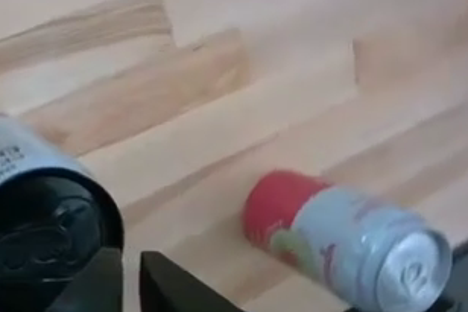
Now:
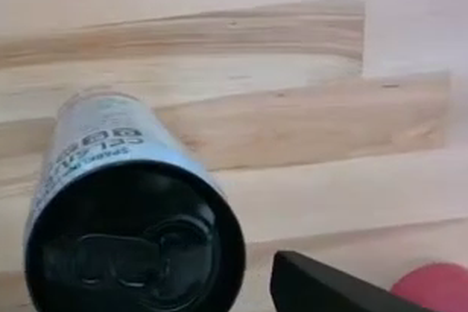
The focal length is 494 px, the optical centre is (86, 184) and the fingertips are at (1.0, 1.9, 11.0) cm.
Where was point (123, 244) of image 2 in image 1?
[32, 234]
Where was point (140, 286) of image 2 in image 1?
[53, 261]
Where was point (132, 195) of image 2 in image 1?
[28, 198]
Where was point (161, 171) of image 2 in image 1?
[43, 174]
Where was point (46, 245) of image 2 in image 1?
out of view
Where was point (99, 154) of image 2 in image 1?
out of view
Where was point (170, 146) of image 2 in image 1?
[45, 150]
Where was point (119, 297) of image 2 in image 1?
[39, 273]
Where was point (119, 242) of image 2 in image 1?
[29, 235]
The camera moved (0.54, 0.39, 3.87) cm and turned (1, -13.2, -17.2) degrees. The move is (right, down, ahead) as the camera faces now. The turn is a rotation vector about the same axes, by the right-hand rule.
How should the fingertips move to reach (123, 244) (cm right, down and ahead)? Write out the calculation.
Same point in image 1: (32, 234)
Lens distortion: small
Without the rotation = (32, 234) rotated by (-1, 13.2, 17.2) degrees = (131, 241)
Shift in x = 131 − 123 = 8 px, too small to triangulate
Depth by eye ≈ 11.8 cm
Right of the camera = (x − centre x) × depth / focal length = (123 − 86) × 11.8 / 494 = 0.9 cm
Down from the camera = (y − centre y) × depth / focal length = (244 − 184) × 11.8 / 494 = 1.4 cm
From the fingertips = (right, down, depth) − fingertips = (0.9, 1.4, 11.8) − (1.0, 1.9, 11.0) = (-0.1, -0.5, 0.8) cm
Between the fingers? maybe
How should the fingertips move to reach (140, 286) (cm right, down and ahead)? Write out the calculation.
Same point in image 1: (53, 261)
Lens distortion: small
Without the rotation = (53, 261) rotated by (-1, 13.2, 17.2) degrees = (143, 274)
Shift in y = 274 − 286 = -12 px
Pixels from centre = 274 − 184 = 90 px
Depth = (focal length × move down − pixels from centre × move ahead) / shift = (494 × 0.39 − 90 × 3.87) / (-12) = (192.66 − 348.3) / (-12) = -155.64 / (-12) = 13.0 cm
Right of the camera = (x − centre x) × depth / focal length = (140 − 86) × 13.0 / 494 = 1.4 cm
Down from the camera = (y − centre y) × depth / focal length = (286 − 184) × 13.0 / 494 = 2.7 cm
From the fingertips = (right, down, depth) − fingertips = (1.4, 2.7, 13.0) − (1.0, 1.9, 11.0) = (0.4, 0.8, 2.0) cm
Between the fingers? no
